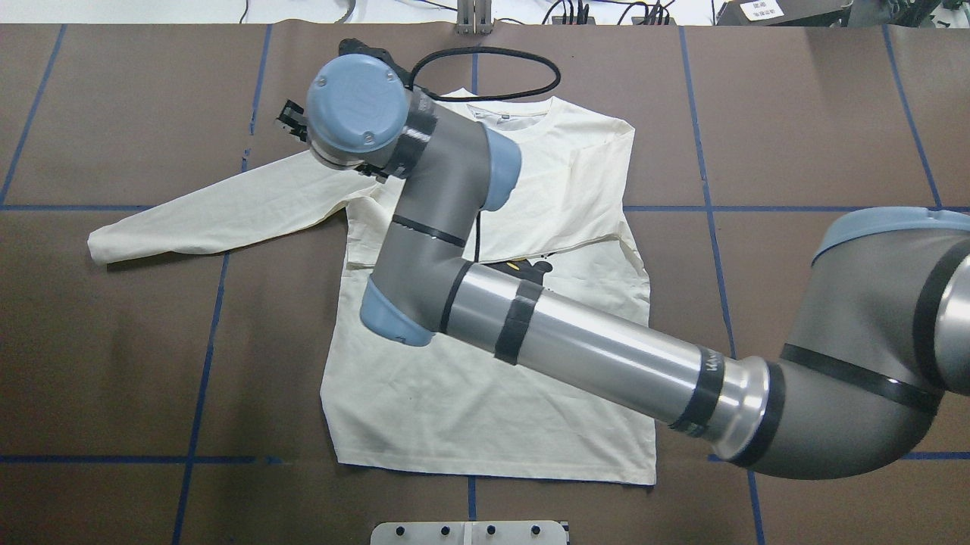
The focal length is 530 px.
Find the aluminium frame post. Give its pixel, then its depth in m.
(474, 17), 0.990 m
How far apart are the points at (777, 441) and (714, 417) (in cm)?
4.8
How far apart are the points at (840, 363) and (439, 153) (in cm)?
36.6
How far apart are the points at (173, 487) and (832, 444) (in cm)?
79.4
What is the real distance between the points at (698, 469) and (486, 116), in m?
0.672
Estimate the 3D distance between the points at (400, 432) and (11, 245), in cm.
70.8
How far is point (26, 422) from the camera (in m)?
0.763
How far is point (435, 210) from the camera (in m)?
0.472
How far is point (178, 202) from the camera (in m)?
0.896
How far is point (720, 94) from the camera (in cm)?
98.5
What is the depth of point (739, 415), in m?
0.427
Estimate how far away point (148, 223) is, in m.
0.882
